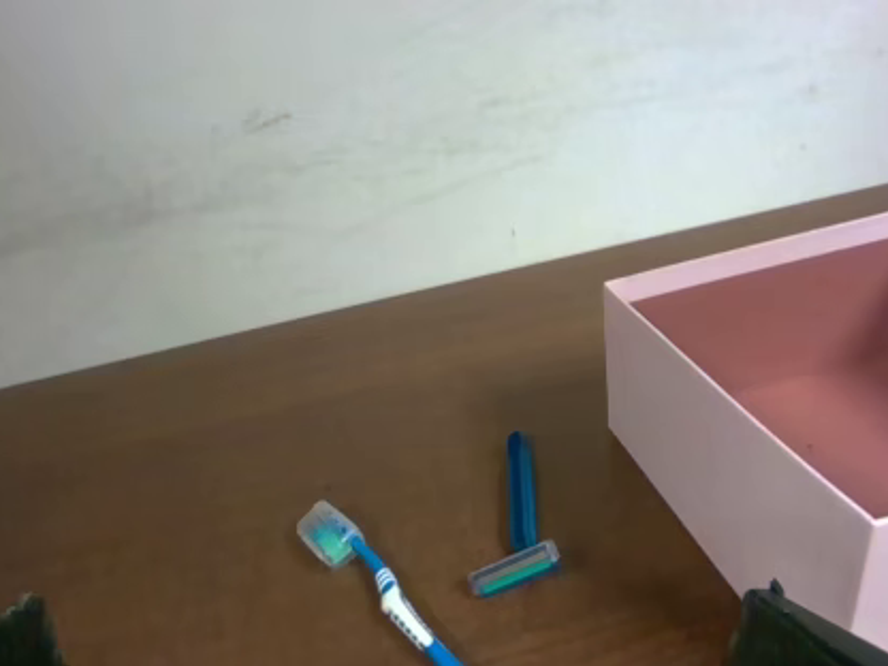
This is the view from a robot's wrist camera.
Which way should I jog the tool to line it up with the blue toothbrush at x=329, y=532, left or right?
Left.

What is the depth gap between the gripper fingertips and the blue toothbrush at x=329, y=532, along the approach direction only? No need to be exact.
Approximately 0.21 m.

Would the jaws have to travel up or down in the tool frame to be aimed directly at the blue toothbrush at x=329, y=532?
Down.

